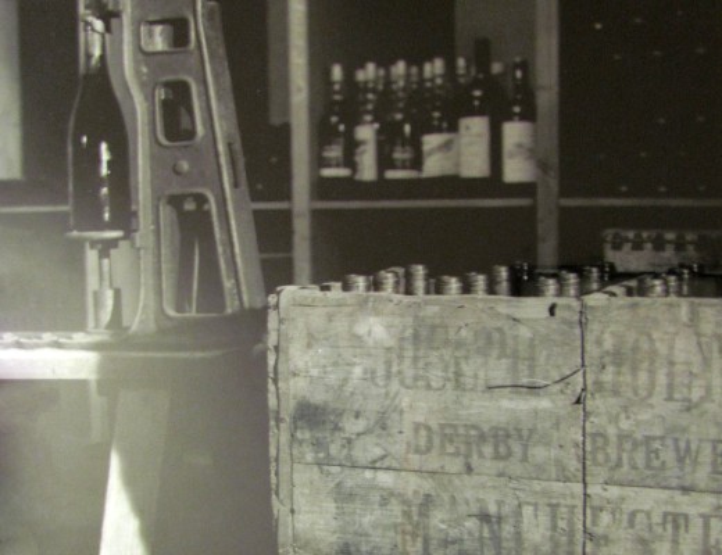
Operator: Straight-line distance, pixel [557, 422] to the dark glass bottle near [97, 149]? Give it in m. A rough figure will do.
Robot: 0.86 m
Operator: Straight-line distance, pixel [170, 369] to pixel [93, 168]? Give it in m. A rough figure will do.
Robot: 0.42 m
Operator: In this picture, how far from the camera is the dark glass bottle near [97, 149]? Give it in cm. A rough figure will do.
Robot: 202 cm
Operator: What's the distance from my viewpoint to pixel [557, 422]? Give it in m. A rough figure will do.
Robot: 1.43 m
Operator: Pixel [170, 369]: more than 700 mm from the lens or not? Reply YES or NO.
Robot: YES
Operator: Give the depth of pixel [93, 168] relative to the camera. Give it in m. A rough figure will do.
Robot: 1.99 m
